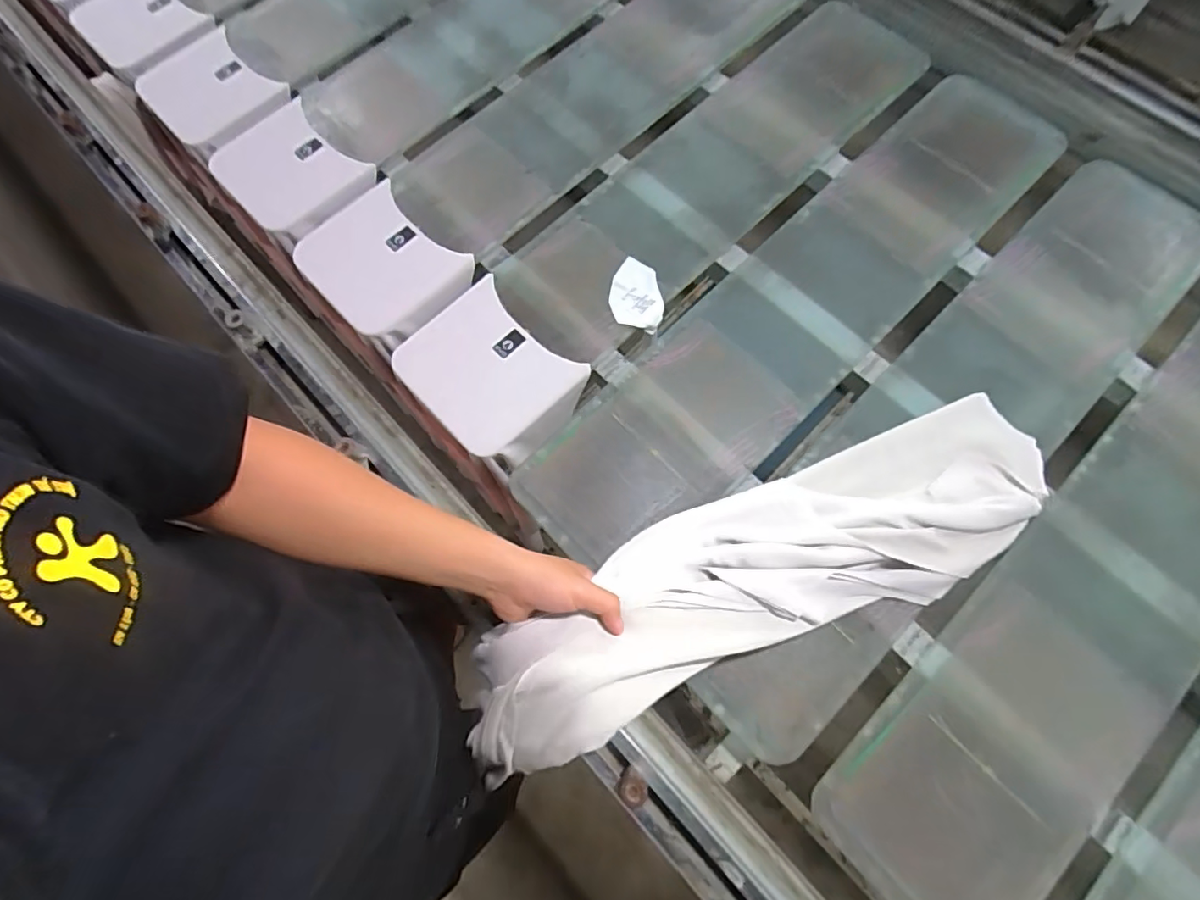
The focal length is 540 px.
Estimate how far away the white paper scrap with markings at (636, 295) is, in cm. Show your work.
Edge pixels: (633, 257), (633, 328)
Physical size ~ 9.2 cm
Size in the image = 328 - 257 = 71 px
Depth = focal length * physical size / size in the image = 540 * 9.2 / 71 = 70.0 cm
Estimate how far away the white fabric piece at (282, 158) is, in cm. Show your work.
Edge pixels: (208, 163), (376, 179)
Physical size ~ 24.6 cm
Size in the image = sqrt((376 - 208)**2 + (179 - 163)**2) = 169 px
Depth = focal length * physical size / size in the image = 540 * 24.6 / 169 = 78.6 cm
